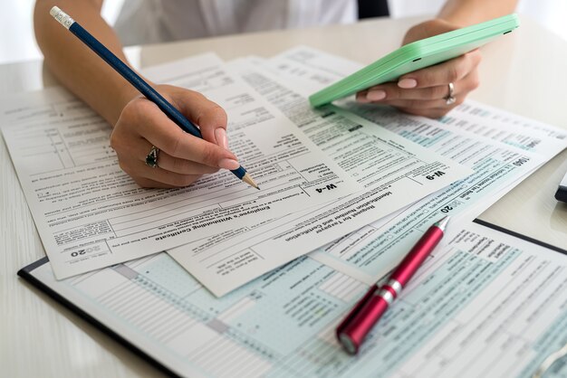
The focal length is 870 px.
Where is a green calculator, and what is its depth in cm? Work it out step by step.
Position in the image: (418, 57)
Endpoints: (309, 100), (517, 17)
Size in the image = sqrt((517 - 309)**2 + (100 - 17)**2) = 224 px
Real size ~ 17.7 cm
Distance = focal length * real size / size in the image = 870 * 17.7 / 224 = 68.7 cm
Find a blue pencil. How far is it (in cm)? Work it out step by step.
Position in the image: (138, 82)
Endpoints: (52, 8), (257, 187)
Size in the image = sqrt((257 - 52)**2 + (187 - 8)**2) = 272 px
Real size ~ 19.9 cm
Distance = focal length * real size / size in the image = 870 * 19.9 / 272 = 63.7 cm
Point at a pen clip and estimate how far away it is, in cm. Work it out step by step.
Position in the image: (356, 310)
Endpoints: (336, 335), (376, 285)
Size in the image = sqrt((376 - 336)**2 + (335 - 285)**2) = 64 px
Real size ~ 4.0 cm
Distance = focal length * real size / size in the image = 870 * 4.0 / 64 = 54.4 cm
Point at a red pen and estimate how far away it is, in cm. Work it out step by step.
Position in the image: (386, 292)
Endpoints: (342, 344), (447, 216)
Size in the image = sqrt((447 - 342)**2 + (344 - 216)**2) = 166 px
Real size ~ 10.1 cm
Distance = focal length * real size / size in the image = 870 * 10.1 / 166 = 52.9 cm
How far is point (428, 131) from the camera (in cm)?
73.2
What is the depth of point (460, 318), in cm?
53.1
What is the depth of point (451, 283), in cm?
55.6
